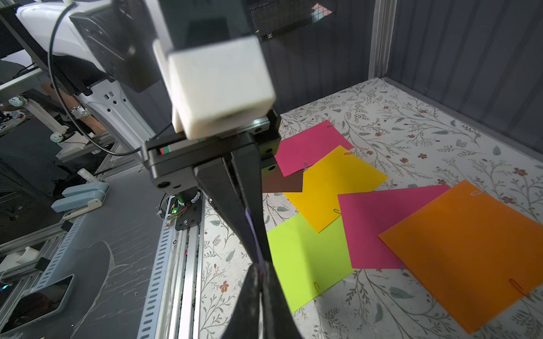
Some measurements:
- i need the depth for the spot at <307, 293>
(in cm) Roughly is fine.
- 33 cm
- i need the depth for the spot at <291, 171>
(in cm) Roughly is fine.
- 53 cm
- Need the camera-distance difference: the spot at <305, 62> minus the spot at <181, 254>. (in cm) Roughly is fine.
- 24 cm
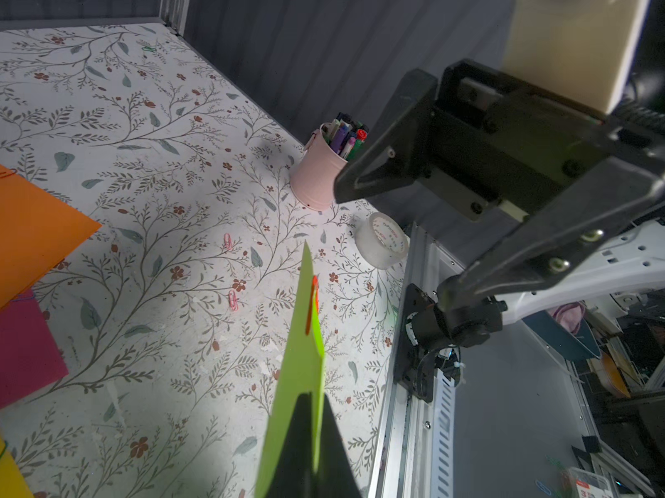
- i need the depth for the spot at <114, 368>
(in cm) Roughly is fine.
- 24 cm
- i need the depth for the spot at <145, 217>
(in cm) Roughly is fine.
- 33 cm
